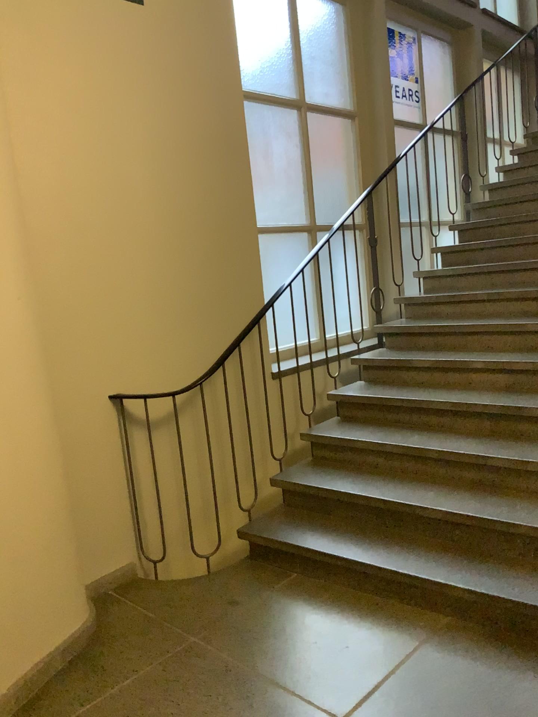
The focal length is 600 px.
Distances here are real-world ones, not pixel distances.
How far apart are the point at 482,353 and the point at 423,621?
1.78m

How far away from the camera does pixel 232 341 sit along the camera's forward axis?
120 inches

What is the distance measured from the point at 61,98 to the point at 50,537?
1.88m

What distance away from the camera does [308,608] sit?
2477 millimetres

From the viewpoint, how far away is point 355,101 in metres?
4.61

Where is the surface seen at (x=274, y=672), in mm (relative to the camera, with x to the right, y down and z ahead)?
(24, 1127, 2090)

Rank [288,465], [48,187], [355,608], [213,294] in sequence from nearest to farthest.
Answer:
[355,608]
[48,187]
[213,294]
[288,465]

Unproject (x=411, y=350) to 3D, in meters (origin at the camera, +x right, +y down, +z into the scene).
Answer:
(0.94, 0.00, 3.89)

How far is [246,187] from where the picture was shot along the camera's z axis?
11.5 feet

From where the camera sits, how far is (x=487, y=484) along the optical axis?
2.74m

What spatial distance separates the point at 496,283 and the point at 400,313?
665 millimetres

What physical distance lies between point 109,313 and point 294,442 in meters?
1.48

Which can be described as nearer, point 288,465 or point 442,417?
point 442,417

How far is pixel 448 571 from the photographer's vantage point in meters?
2.38

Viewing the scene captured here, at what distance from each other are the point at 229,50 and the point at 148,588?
9.51 feet

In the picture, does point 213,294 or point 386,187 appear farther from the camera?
point 386,187

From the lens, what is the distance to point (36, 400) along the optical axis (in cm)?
227

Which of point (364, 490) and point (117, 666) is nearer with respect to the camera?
point (117, 666)

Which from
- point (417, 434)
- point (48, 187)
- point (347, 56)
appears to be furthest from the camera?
point (347, 56)

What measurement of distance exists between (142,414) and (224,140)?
1616 millimetres

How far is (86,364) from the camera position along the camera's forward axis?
276 cm

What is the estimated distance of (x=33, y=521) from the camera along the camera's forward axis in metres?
2.21

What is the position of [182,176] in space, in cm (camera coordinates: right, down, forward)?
(-45, -92, 316)
